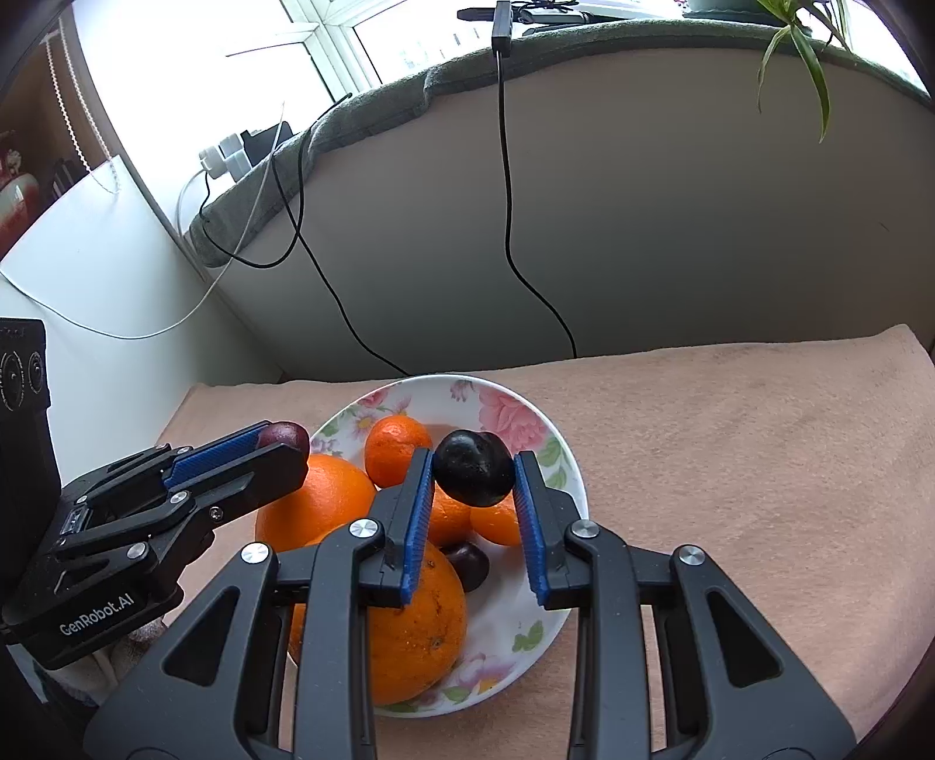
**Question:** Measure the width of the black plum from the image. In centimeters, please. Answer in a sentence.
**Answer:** I'd estimate 2.6 centimeters.

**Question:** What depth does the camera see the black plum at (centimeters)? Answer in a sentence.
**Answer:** Its depth is about 10.6 centimeters.

